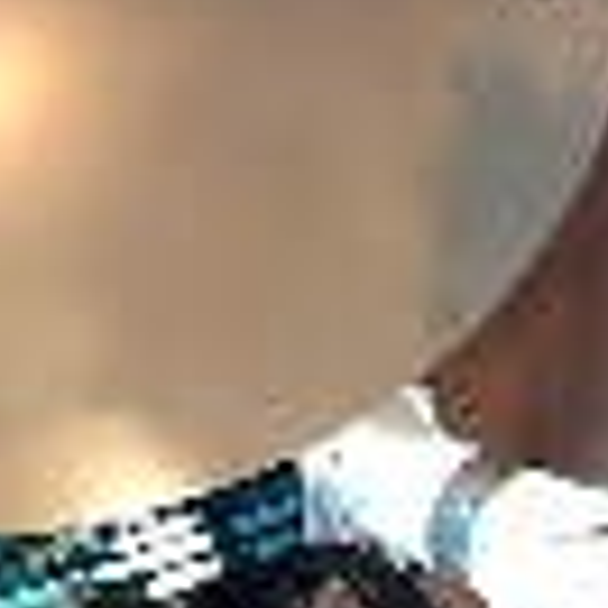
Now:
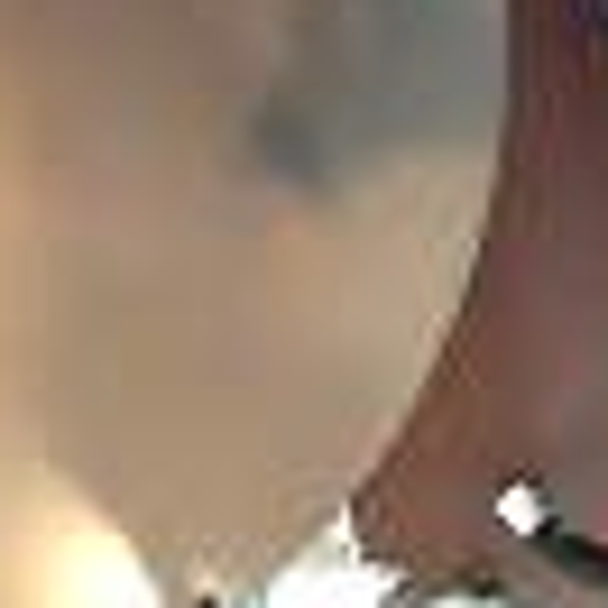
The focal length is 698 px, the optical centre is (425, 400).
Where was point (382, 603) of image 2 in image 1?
[458, 471]
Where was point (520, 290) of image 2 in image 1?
out of view
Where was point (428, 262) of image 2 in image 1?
[547, 135]
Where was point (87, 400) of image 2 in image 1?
[187, 175]
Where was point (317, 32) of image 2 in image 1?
out of view
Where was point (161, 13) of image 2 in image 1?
out of view
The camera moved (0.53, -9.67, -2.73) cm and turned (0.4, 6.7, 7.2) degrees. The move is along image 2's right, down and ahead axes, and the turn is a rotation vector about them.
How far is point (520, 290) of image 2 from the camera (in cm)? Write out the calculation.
Match in image 1: out of view, so can't triangulate
Depth ≈ 206.3 cm
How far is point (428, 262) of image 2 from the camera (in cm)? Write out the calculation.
Match in image 1: (547, 135)
Lens distortion: too large to triangulate
Depth ≈ 54.8 cm
